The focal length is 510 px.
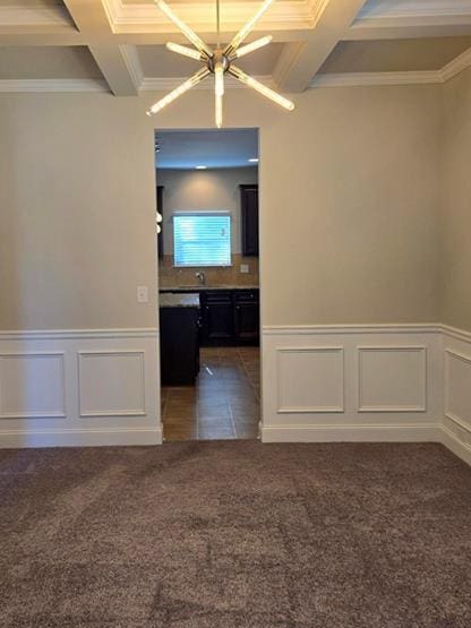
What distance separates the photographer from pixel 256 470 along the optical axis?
11.8 ft

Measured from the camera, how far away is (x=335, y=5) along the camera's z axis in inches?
94.8

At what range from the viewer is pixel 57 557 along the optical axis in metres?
2.56

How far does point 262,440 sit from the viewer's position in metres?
4.09

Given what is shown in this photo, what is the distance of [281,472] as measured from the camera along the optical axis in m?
3.56

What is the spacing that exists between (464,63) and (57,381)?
3768 millimetres

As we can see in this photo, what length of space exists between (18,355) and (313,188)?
264 centimetres

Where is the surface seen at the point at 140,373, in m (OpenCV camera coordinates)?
(-0.75, 0.47, 4.01)

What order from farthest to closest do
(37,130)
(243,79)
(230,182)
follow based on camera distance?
1. (230,182)
2. (37,130)
3. (243,79)

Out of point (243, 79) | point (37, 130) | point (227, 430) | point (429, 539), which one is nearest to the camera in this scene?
point (243, 79)

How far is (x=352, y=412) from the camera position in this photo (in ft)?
13.6

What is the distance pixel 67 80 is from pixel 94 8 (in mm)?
1466

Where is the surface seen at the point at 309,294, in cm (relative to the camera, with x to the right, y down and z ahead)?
(57, -16, 402)

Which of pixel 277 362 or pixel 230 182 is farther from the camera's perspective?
pixel 230 182

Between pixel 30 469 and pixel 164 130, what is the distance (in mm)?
2682

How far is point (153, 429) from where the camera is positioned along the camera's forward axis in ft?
13.3

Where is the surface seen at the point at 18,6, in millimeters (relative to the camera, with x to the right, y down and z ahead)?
(-1114, -1584, 2417)

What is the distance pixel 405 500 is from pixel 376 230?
1.92 m

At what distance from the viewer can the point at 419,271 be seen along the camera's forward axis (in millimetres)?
4038

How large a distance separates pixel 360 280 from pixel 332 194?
71 centimetres

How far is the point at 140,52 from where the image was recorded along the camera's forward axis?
3.11m

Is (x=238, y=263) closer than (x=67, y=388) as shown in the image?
No

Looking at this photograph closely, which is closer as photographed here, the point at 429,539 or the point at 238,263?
the point at 429,539
